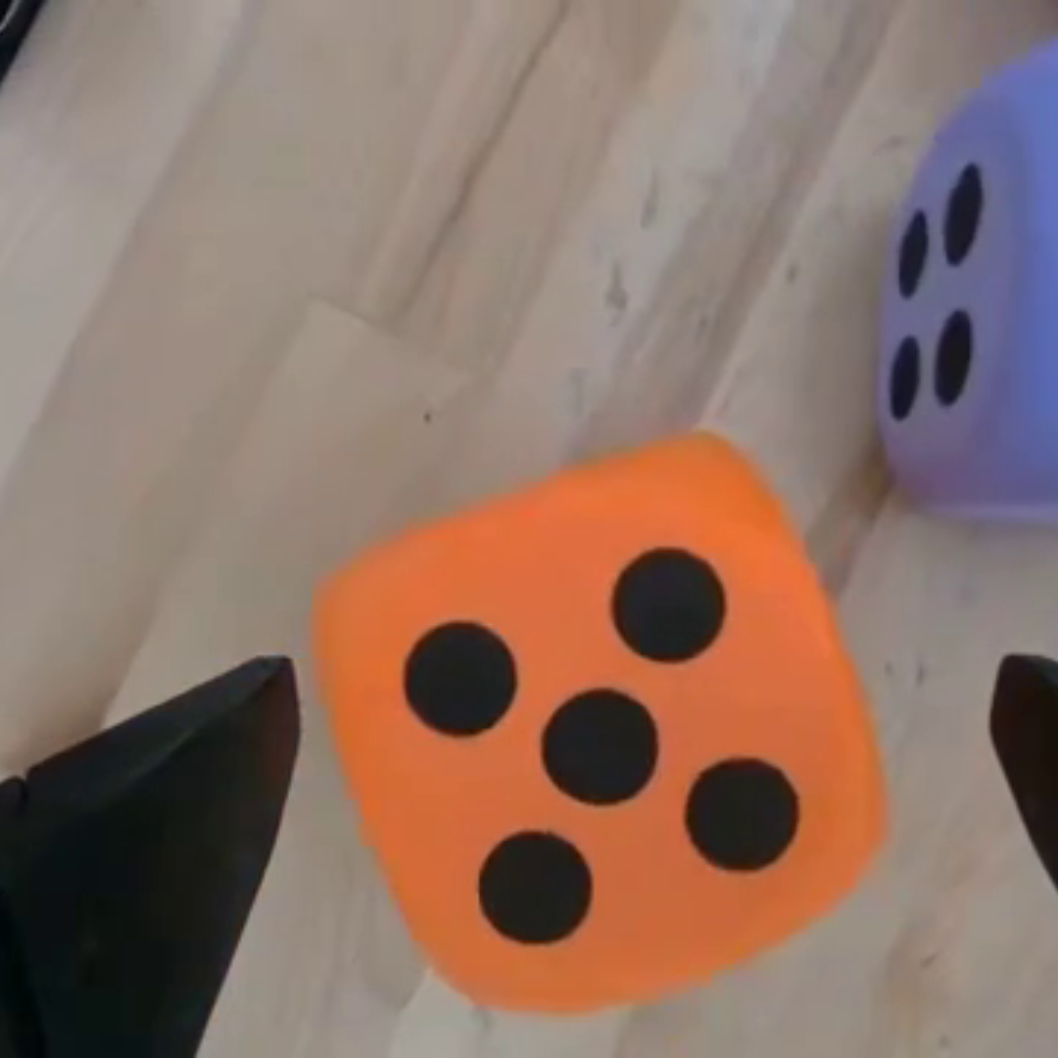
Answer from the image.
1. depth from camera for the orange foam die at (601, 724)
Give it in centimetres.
Around 14.0 centimetres
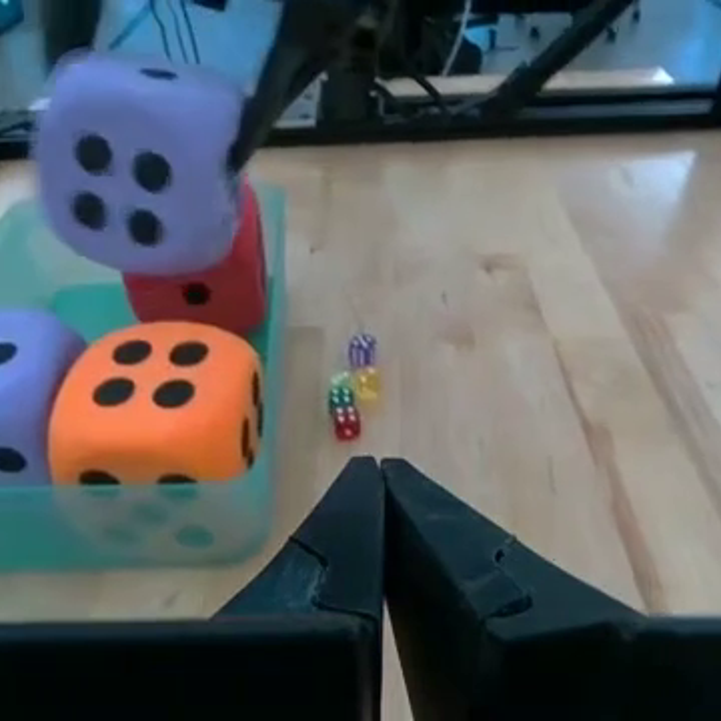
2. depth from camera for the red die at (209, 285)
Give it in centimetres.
Around 32.0 centimetres
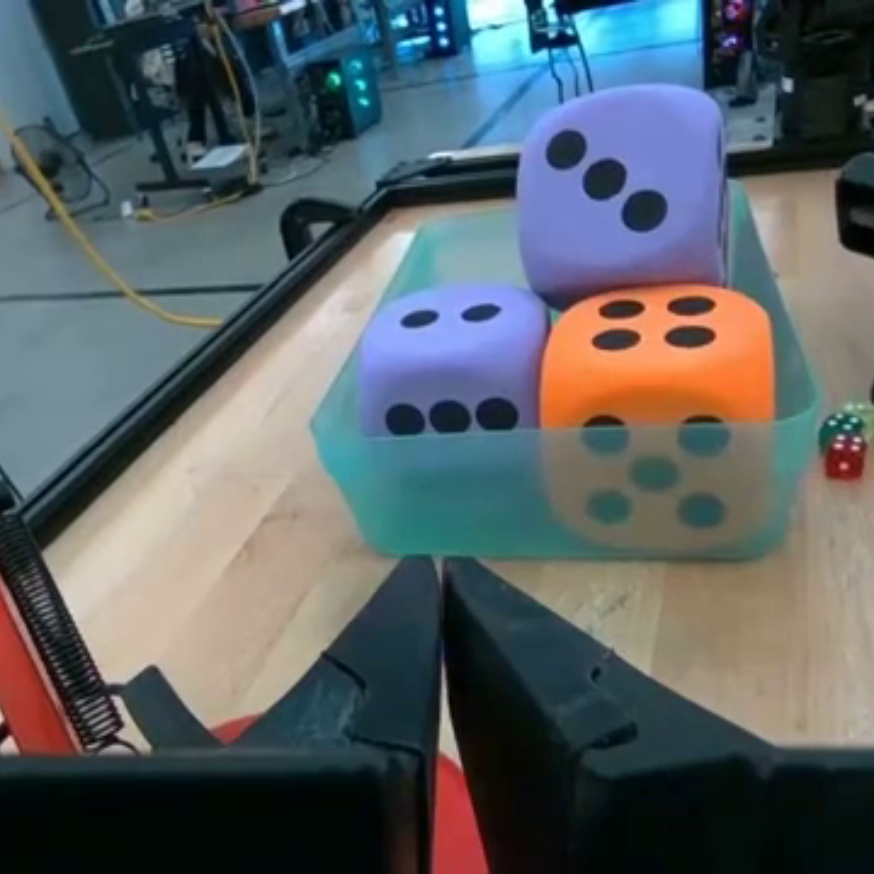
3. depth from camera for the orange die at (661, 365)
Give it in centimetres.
Around 26.9 centimetres
